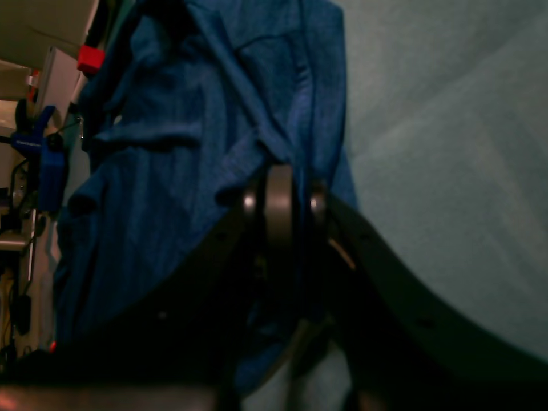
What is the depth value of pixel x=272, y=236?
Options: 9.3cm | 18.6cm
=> 9.3cm
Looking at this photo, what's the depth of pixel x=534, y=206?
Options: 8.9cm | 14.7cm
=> 8.9cm
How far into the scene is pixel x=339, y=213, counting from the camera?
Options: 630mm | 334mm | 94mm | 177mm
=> 94mm
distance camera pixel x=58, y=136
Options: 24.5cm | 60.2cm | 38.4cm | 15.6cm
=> 60.2cm
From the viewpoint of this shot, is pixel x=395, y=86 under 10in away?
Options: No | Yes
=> Yes
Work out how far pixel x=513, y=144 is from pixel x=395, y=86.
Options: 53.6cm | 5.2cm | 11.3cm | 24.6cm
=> 5.2cm
